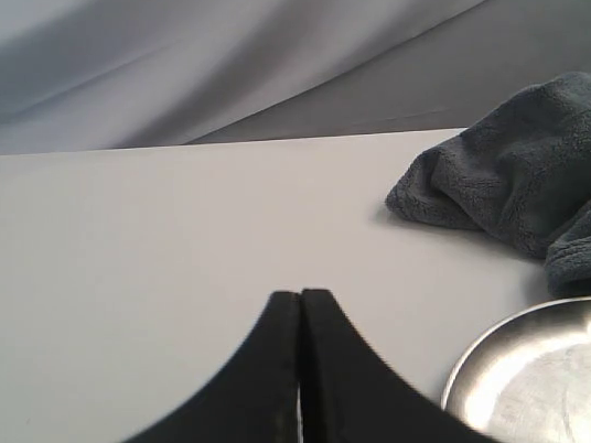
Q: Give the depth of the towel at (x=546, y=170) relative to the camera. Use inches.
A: 16.7 inches
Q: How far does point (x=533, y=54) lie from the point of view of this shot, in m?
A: 1.023 metres
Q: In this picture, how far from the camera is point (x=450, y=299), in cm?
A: 41.5 centimetres
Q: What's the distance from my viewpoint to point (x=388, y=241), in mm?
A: 486 millimetres
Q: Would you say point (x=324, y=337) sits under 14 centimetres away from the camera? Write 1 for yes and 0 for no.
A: 1
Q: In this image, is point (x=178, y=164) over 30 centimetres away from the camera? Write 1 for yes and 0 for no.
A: 1
